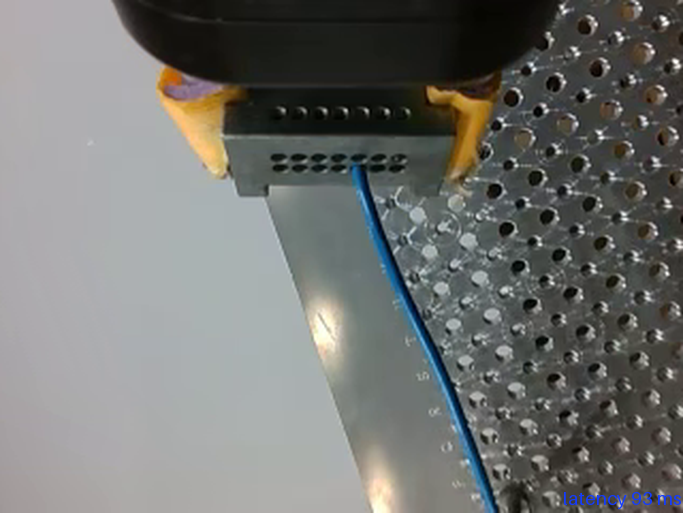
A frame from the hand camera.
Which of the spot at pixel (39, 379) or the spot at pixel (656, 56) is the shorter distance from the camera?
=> It's the spot at pixel (656, 56).
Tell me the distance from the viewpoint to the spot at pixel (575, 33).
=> 29.1 cm.
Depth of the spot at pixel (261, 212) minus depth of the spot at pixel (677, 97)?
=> Something like 5.9 cm.
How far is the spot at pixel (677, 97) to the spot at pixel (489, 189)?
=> ~9.2 cm
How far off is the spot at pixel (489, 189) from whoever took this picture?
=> The camera is 31.4 cm from the spot at pixel (489, 189).
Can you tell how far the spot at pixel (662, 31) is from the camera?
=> The camera is 28.5 cm from the spot at pixel (662, 31).
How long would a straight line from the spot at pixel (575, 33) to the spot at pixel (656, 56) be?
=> Estimated: 3.7 cm.
